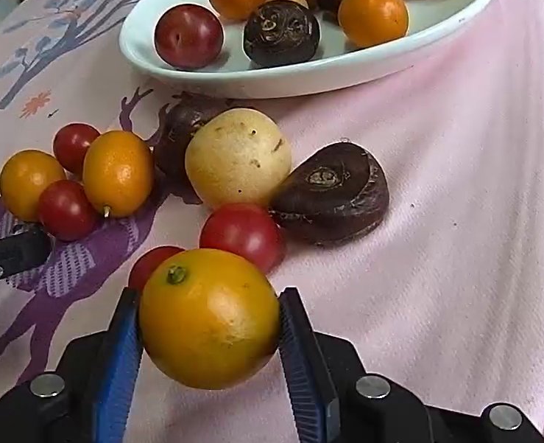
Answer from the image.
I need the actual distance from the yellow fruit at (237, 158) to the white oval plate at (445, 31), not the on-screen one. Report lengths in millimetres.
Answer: 111 millimetres.
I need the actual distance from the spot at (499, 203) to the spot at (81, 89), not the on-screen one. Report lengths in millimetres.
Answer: 287 millimetres.
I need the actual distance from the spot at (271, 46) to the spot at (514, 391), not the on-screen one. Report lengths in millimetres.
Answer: 195 millimetres.
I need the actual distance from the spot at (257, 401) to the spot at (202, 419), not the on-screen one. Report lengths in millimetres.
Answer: 19 millimetres.
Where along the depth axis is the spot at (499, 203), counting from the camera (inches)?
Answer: 6 inches.
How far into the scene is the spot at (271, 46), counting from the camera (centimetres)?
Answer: 23 centimetres.
